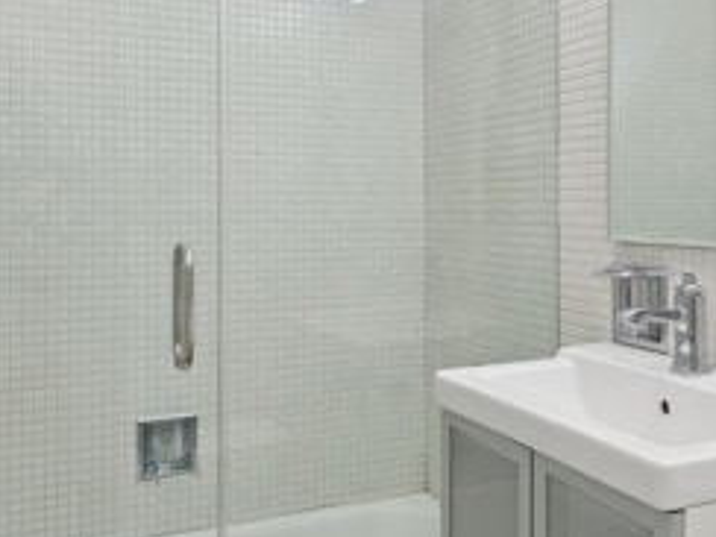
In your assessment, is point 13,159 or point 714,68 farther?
point 13,159

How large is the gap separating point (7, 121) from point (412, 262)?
1.09 metres

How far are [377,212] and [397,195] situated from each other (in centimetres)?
8

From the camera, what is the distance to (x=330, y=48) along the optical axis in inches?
85.2

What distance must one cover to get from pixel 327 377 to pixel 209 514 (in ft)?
1.48

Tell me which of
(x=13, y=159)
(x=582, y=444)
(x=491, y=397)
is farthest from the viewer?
(x=13, y=159)

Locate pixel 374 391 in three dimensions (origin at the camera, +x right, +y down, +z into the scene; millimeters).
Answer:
(51, 336, 2317)

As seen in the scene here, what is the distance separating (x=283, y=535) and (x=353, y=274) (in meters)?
0.70

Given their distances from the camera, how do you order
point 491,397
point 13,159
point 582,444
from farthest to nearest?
point 13,159
point 491,397
point 582,444

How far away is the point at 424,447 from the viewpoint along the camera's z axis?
2376 millimetres

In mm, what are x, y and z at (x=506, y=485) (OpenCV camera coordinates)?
(259, 369, 1428)

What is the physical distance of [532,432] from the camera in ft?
4.29

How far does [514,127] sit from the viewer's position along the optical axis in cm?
215

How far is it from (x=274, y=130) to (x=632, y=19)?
3.01 ft

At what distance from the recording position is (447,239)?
89.8 inches

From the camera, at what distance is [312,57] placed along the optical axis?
2147 mm

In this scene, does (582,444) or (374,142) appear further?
(374,142)

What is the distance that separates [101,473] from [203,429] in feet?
0.93

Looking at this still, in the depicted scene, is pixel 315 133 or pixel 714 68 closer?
pixel 714 68

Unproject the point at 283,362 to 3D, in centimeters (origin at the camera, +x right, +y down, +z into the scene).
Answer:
(-19, 24, 219)

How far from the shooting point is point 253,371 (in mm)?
2139

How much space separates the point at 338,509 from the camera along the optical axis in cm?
228

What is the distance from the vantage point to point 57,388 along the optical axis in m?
2.08
